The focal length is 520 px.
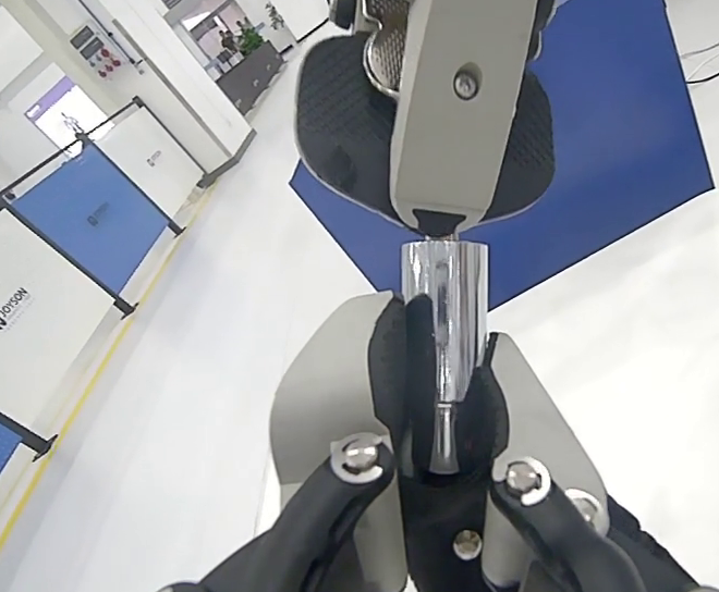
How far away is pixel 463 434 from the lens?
0.347 ft

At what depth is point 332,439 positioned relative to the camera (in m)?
0.092

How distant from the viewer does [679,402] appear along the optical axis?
13.49 inches

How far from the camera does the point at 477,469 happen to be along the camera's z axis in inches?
4.10

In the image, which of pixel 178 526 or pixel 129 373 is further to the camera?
pixel 129 373

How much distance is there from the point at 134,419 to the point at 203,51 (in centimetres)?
589.8

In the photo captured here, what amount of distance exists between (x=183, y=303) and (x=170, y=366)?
2.684ft

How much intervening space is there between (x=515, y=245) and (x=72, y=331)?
12.897 ft

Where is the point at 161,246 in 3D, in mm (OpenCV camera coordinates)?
(-1806, -446, 5198)

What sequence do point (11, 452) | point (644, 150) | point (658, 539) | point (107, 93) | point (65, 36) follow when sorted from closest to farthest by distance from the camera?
point (658, 539)
point (644, 150)
point (11, 452)
point (65, 36)
point (107, 93)

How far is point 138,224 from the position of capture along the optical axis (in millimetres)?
5042

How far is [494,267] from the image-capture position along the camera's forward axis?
0.603m

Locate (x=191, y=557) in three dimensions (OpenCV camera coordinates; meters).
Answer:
(-0.513, 0.792, 1.592)

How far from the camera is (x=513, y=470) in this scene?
8.3 centimetres

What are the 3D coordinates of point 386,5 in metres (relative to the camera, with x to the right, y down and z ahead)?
(0.006, -0.060, 0.114)

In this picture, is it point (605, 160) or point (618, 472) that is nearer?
point (618, 472)

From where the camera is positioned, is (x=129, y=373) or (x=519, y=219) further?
(x=129, y=373)

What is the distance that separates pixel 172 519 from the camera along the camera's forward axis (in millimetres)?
1815

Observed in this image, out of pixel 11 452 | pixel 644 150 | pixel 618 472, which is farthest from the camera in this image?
pixel 11 452

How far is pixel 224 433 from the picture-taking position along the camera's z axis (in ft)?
6.712

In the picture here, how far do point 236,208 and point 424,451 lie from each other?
190.87 inches

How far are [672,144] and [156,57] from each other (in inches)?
248.06

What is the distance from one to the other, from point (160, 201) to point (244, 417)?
4024 millimetres
